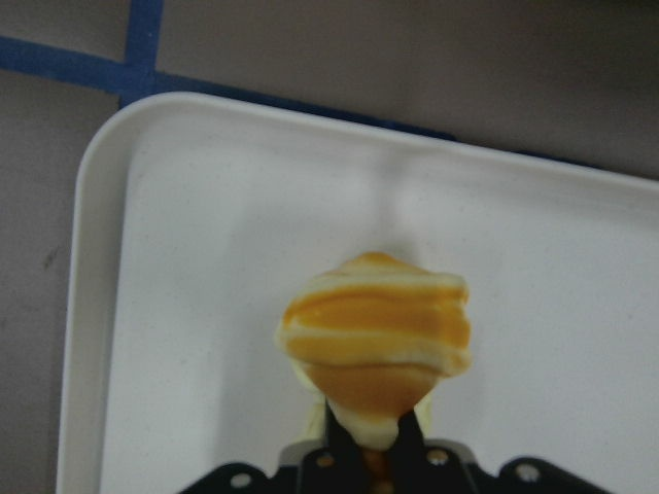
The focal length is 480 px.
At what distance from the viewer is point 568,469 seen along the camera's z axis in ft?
0.60

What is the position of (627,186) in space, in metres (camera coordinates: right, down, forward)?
(0.096, -0.020, 0.155)

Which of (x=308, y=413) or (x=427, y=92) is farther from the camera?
(x=308, y=413)

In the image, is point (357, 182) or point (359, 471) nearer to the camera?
point (359, 471)

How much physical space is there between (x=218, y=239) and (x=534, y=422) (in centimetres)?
13.4

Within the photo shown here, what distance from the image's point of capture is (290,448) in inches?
4.93

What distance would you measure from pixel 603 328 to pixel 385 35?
12.7 cm

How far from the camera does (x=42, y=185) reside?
16.1cm

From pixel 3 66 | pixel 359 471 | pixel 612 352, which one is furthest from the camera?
pixel 612 352

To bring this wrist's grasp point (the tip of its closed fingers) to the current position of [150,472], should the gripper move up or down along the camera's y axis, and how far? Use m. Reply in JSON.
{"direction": "down", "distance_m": 0.028}

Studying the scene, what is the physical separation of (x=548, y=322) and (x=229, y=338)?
0.373 ft

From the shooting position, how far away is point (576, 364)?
0.570ft

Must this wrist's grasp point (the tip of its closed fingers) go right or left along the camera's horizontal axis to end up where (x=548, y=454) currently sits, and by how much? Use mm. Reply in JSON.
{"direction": "right", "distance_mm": 70}

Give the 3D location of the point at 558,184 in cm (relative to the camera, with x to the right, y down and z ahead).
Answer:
(7.5, -2.1, 15.9)

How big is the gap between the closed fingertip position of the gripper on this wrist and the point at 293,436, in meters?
0.03

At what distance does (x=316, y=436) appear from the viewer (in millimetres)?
142

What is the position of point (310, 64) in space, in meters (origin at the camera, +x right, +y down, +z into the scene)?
(-0.007, -0.059, 0.153)

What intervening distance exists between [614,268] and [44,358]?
206 millimetres

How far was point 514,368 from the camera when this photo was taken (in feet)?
0.57

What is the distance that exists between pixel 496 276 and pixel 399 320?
0.06 metres

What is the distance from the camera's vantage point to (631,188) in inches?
6.11

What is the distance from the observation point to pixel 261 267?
165mm

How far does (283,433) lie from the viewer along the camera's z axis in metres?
0.18

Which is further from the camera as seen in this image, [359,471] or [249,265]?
[249,265]

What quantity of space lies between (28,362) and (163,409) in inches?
2.04

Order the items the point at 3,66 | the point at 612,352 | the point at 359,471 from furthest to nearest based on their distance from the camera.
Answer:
the point at 612,352, the point at 3,66, the point at 359,471

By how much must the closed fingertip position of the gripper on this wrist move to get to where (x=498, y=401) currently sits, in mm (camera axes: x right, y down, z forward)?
(50, -1, 16)
